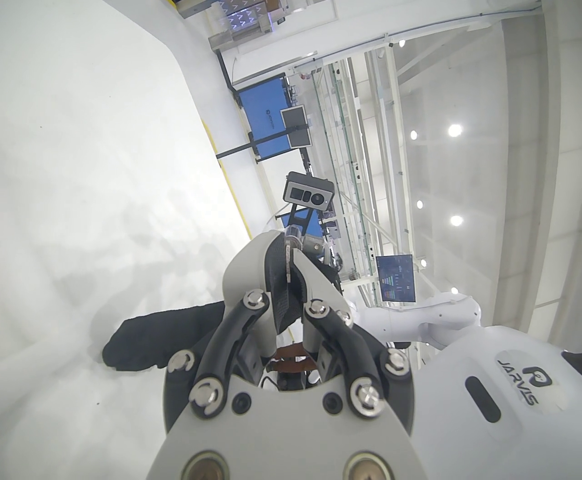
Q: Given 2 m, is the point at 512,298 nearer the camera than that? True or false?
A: False
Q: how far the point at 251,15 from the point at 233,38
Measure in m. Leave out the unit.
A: 0.40
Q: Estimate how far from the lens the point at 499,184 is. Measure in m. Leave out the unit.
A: 3.13
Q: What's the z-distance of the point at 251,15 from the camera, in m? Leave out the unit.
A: 2.91
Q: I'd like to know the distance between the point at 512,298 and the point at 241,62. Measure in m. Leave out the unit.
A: 6.05
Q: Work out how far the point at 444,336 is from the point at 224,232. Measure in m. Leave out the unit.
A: 0.56
